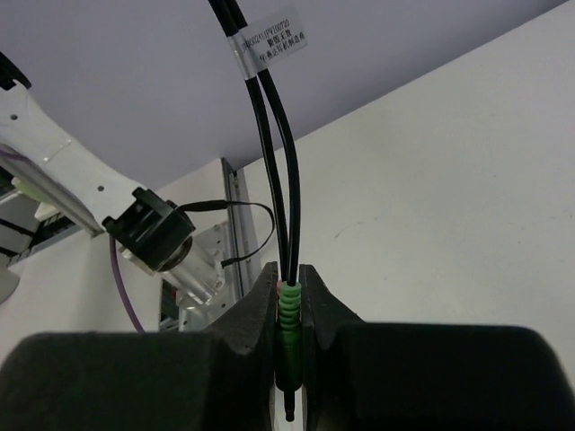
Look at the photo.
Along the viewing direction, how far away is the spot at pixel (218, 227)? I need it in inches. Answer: The camera sees the spot at pixel (218, 227) at a depth of 22.3 in.
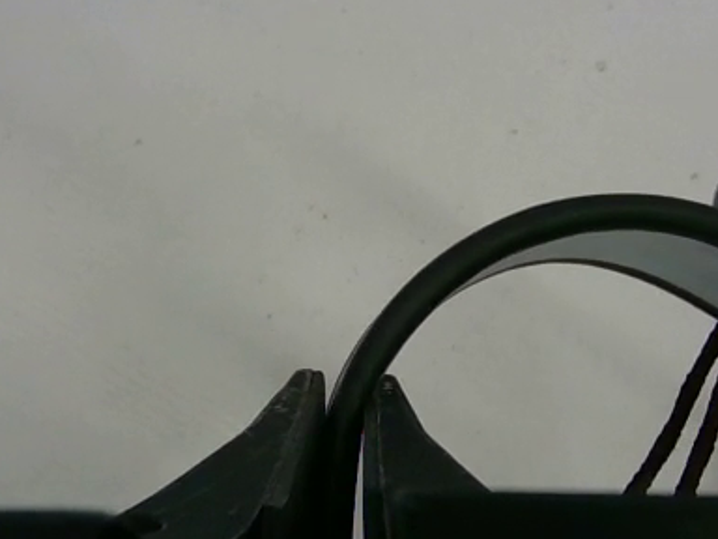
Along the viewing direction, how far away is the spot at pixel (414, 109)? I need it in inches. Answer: The camera sees the spot at pixel (414, 109) at a depth of 15.5 in.
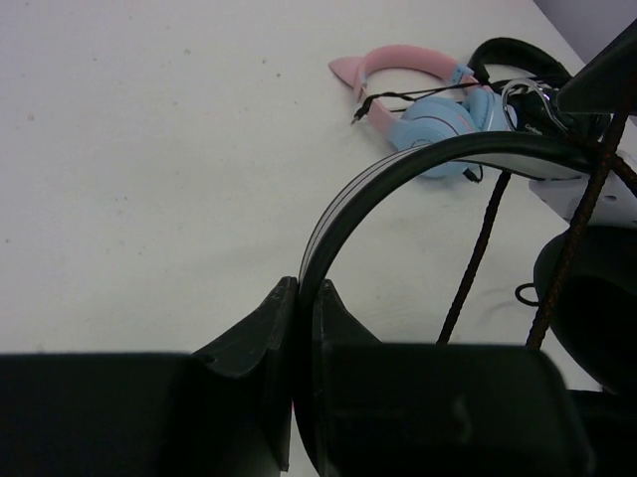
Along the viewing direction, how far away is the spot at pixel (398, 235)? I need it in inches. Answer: The camera sees the spot at pixel (398, 235) at a depth of 15.7 in.
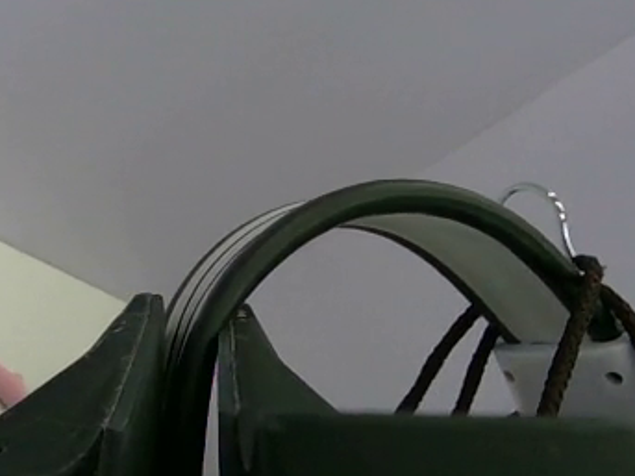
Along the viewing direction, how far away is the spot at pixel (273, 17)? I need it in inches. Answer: The camera sees the spot at pixel (273, 17) at a depth of 28.5 in.
